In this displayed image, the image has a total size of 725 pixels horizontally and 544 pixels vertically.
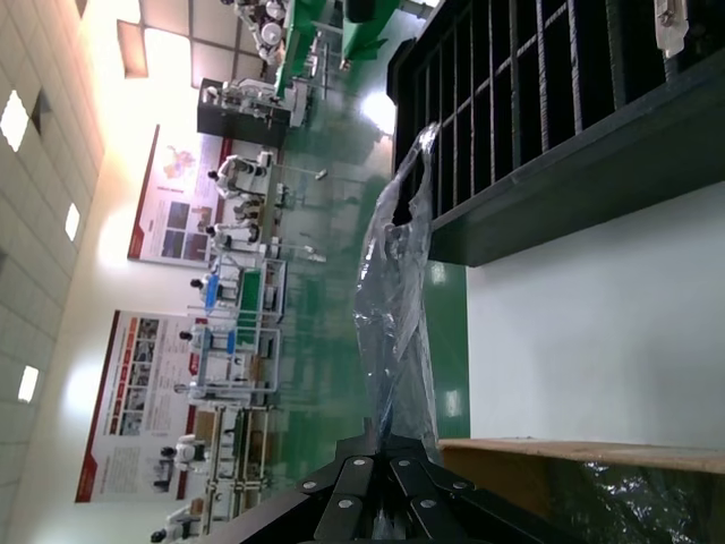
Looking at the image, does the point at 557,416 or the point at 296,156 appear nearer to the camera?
the point at 557,416

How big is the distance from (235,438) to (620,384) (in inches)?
256.33

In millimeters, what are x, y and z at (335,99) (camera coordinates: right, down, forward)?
(-293, -2119, 5508)

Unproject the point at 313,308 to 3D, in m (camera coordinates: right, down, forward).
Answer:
(-0.535, 0.449, 5.153)

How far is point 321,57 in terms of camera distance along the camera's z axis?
6.285 metres

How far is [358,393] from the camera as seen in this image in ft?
11.170

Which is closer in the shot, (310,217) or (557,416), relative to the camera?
(557,416)

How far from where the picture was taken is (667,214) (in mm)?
409

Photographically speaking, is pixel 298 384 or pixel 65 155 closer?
pixel 298 384

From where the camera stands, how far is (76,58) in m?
6.260

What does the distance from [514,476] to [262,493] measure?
6.487m

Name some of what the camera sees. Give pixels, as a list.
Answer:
- black container (532, 149)
- bag (397, 295)

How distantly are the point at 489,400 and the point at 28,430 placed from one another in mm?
7728

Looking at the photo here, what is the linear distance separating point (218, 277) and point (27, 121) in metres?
2.975

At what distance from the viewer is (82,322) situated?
699.4cm

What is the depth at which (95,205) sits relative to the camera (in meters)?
7.572

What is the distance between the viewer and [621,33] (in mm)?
341

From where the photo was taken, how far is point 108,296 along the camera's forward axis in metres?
7.221
